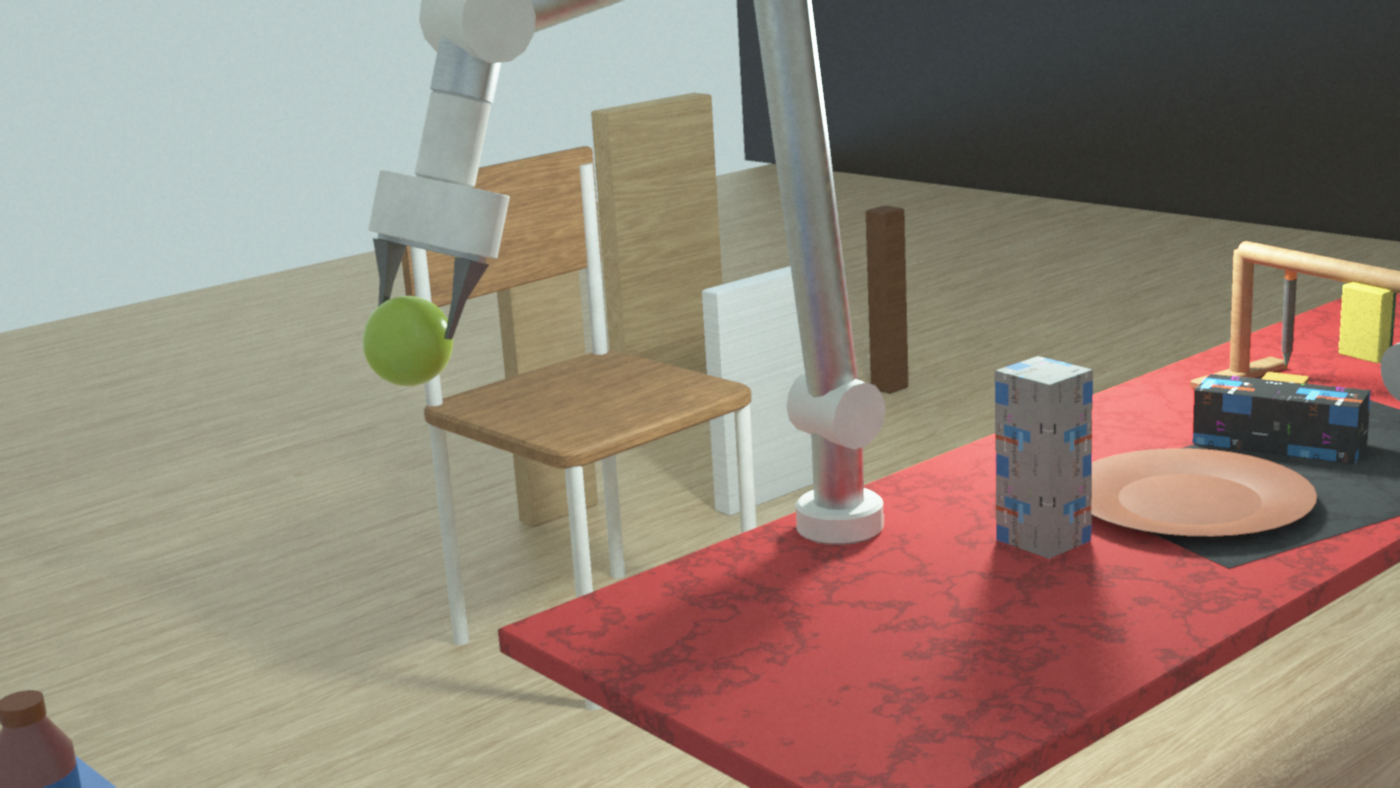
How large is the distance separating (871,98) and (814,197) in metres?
5.42

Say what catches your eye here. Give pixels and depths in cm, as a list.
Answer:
- sponge (1367, 322): 211.2 cm
- plate (1197, 492): 194.7 cm

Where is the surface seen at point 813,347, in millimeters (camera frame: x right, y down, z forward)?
(121, -50, 1825)

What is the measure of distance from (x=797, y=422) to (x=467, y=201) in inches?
21.19

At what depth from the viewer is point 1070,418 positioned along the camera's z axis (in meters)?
1.78

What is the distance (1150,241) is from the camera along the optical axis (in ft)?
18.93

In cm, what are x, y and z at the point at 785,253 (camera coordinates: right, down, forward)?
(29.6, -48.6, 592.0)

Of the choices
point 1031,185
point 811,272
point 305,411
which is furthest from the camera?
point 1031,185

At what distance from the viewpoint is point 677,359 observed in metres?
4.55

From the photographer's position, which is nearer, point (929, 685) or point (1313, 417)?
point (929, 685)

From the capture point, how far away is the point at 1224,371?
2336 mm

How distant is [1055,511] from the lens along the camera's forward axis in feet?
5.90

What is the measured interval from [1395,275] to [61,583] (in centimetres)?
264.1

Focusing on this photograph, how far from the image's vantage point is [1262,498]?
6.290 feet

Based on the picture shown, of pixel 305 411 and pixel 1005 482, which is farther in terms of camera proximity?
pixel 305 411

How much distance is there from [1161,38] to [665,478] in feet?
10.09

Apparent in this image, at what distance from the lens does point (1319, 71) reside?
220.95 inches

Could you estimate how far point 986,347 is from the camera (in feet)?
15.45
